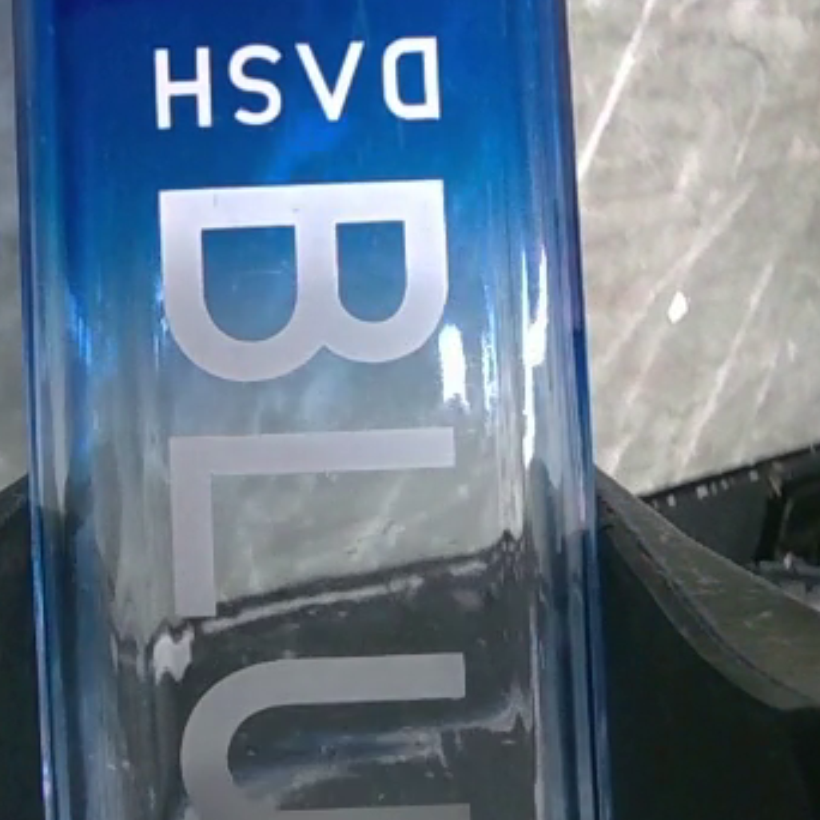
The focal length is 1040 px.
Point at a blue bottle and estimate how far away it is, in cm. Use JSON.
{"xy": [305, 300], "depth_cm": 10.5}
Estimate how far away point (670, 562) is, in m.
0.101
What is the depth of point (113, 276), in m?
0.105
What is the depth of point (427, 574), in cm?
10.4
